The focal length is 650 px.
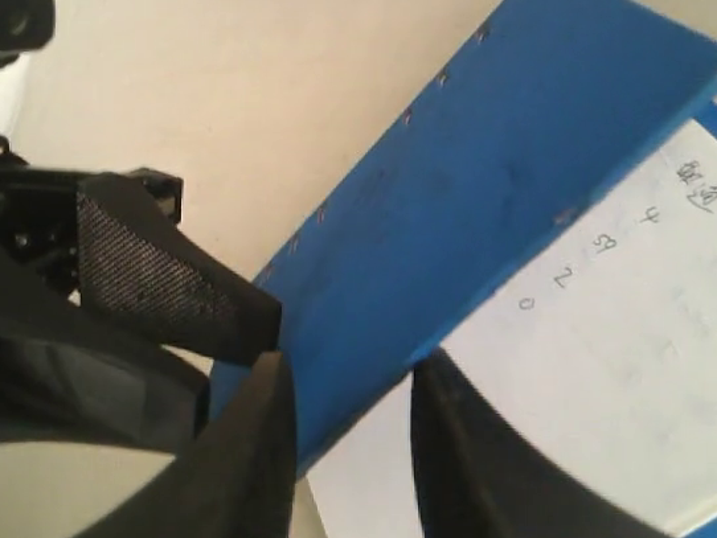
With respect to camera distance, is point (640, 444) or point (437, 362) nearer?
point (437, 362)

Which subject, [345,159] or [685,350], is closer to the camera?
[685,350]

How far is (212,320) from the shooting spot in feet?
0.542

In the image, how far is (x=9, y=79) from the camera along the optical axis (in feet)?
2.195

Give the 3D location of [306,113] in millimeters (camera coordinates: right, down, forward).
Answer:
(-27, -81, 335)

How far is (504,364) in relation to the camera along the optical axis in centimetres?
22.1

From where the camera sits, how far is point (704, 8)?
20.4cm

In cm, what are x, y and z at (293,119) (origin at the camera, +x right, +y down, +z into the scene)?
(-3.5, -8.0, 34.2)

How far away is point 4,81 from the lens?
2.184ft

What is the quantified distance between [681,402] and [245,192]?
0.240 m

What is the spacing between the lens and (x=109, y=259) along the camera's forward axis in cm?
17.0

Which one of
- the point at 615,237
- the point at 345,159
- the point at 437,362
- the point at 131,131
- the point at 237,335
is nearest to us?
the point at 437,362

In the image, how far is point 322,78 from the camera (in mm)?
334

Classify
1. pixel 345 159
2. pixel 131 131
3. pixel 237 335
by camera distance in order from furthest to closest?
1. pixel 131 131
2. pixel 345 159
3. pixel 237 335

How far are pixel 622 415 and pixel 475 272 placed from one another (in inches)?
4.28

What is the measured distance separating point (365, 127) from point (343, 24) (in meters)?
0.072

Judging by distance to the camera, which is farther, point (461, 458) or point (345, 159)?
point (345, 159)

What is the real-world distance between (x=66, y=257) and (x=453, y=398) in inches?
5.10

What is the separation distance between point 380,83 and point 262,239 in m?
0.098

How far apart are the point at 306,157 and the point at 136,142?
8.03 inches

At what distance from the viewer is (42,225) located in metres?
0.178

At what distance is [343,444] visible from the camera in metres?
0.261

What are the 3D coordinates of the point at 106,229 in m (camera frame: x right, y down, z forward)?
(-0.065, -0.010, 0.168)
